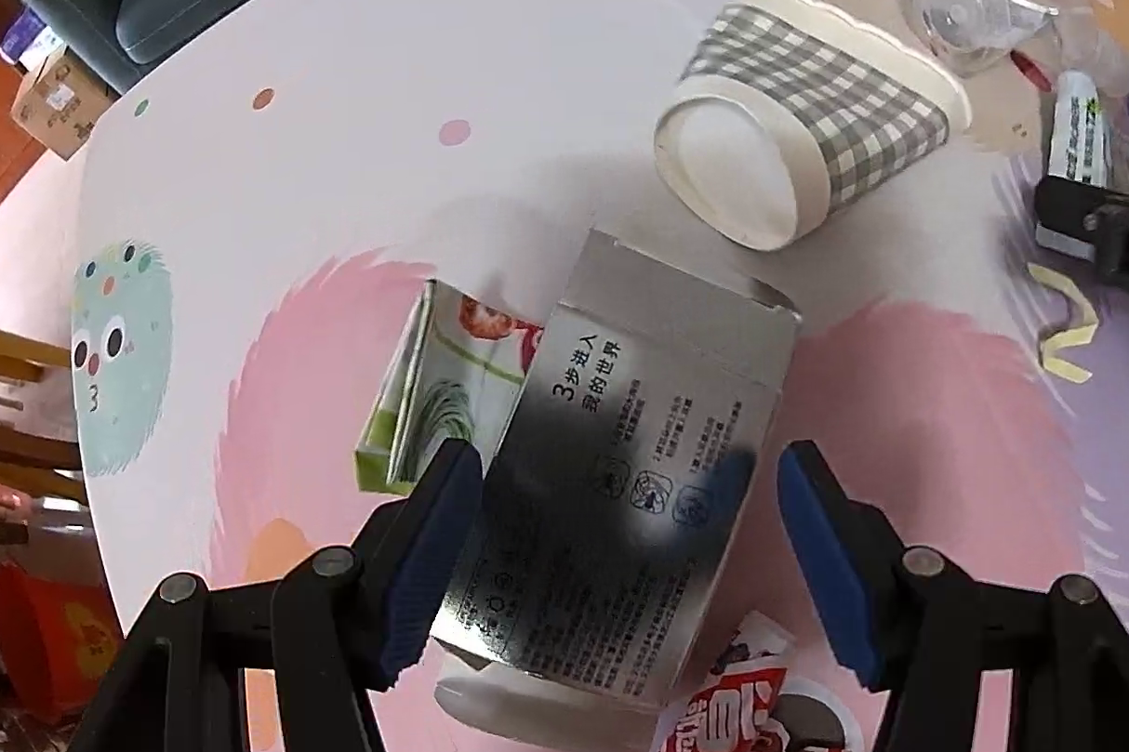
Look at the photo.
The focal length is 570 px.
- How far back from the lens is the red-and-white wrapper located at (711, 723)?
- 11.1 centimeters
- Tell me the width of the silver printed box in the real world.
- 5.6 centimeters
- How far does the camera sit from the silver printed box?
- 12.2 centimeters
